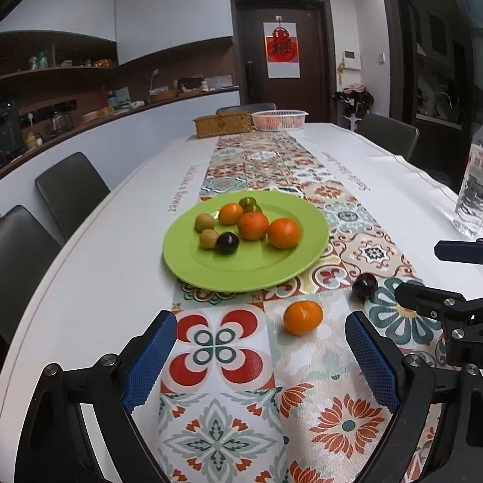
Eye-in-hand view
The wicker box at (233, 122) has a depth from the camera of 91.4 cm.
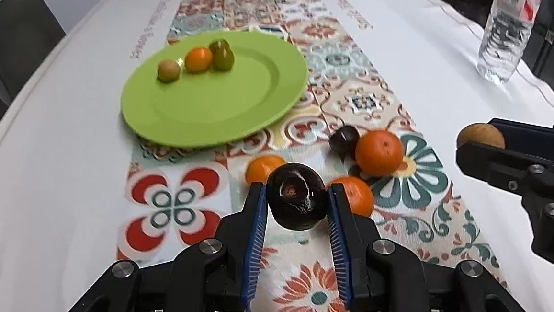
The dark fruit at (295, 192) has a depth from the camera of 10.8 cm.
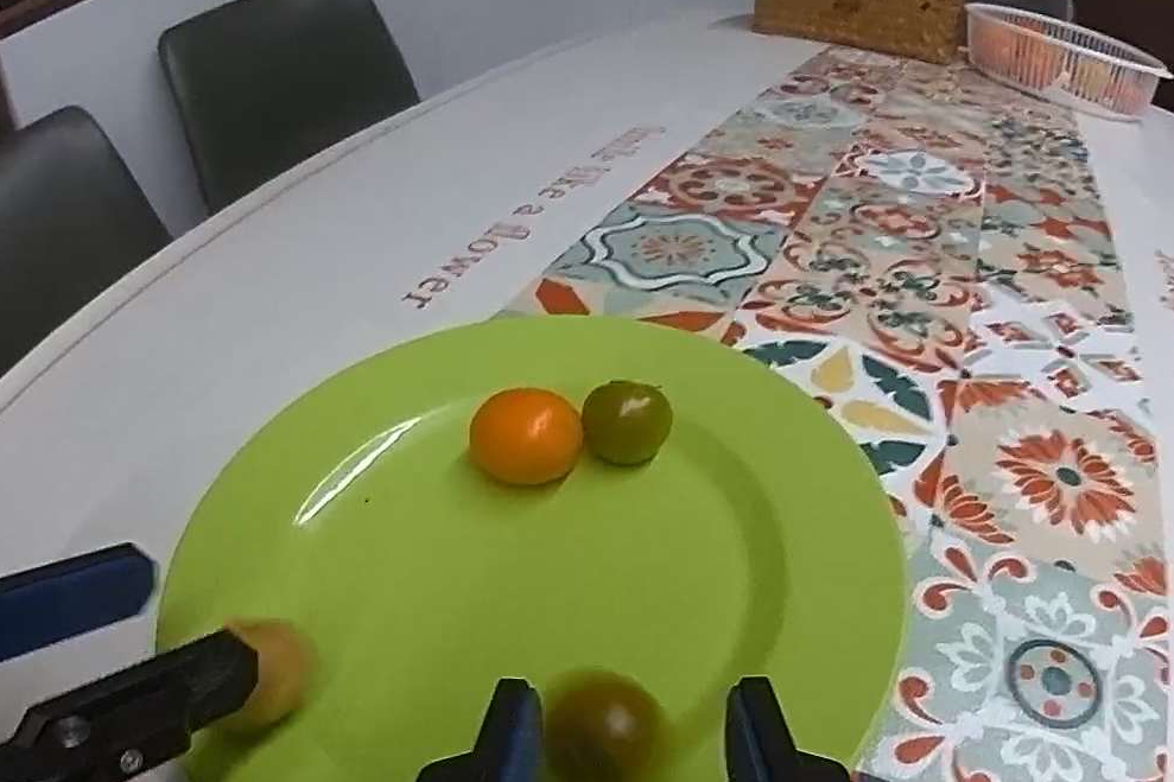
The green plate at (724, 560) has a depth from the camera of 21.0 cm.
